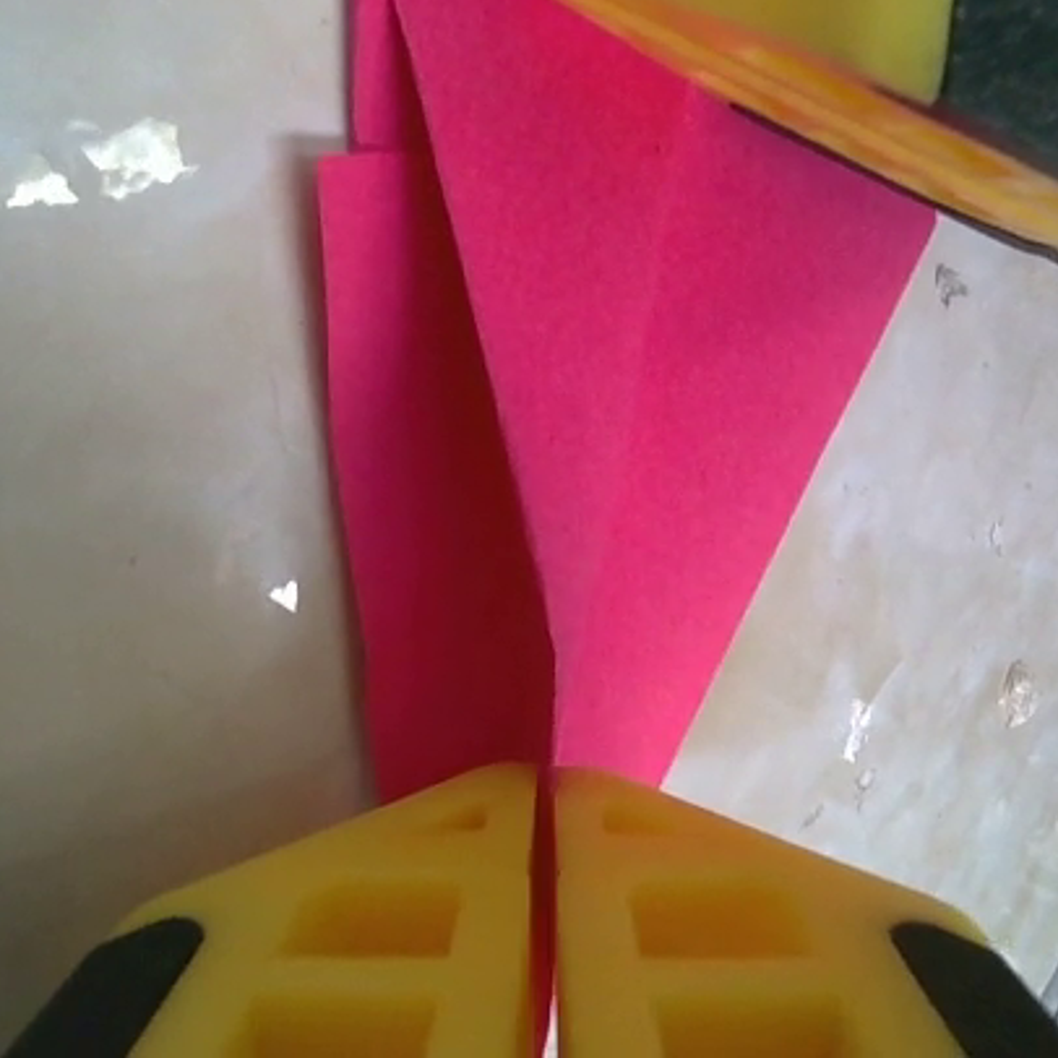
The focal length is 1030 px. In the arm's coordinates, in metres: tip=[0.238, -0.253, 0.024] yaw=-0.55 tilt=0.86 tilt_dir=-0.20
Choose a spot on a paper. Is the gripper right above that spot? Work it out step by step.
Paper: at (613, 300)
Where the gripper would land: (463, 771)
Gap right in the image ≈ 0.018 m
Gap up in the image ≈ 0.046 m
Image right, in the arm's axes = (cos(yaw), sin(yaw)) = (cos(-0.55), sin(-0.55)) = (0.853, -0.523)
Image up, in the arm's axes = (-sin(yaw), cos(yaw)) = (0.523, 0.853)
Move = gap right × image right + gap up × image up = 0.018 × (0.853, -0.523) + 0.046 × (0.523, 0.853) = (0.039, 0.030) m
New position = tip + move = (0.238, -0.253) + (0.039, 0.030) = (0.277, -0.223) m
Distance to move = √(0.039² + 0.030²) = 0.049 m
Lined up (within 0.02 m)? 0.049 ≥ 0.02, so no
